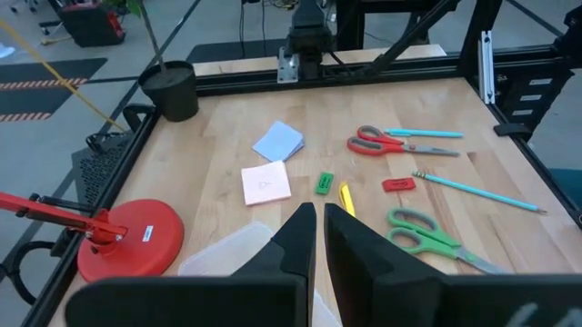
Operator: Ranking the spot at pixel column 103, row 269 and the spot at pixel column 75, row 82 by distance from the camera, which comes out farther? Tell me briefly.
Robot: The spot at pixel column 75, row 82.
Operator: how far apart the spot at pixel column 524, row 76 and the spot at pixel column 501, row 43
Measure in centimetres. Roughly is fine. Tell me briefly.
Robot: Estimated: 235 centimetres.
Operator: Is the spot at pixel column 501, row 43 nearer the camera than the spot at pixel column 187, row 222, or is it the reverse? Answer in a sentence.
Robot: That's the spot at pixel column 187, row 222.
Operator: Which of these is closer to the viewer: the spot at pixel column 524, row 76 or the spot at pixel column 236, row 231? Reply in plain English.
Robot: The spot at pixel column 236, row 231, by the look of it.
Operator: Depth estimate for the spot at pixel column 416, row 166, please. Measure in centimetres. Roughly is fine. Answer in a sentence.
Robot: It's about 51 centimetres away.
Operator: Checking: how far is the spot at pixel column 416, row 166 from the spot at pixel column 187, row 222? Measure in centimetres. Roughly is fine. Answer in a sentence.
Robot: I get 40 centimetres.
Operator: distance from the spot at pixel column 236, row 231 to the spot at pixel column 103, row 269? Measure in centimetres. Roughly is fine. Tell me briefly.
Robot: Close to 19 centimetres.
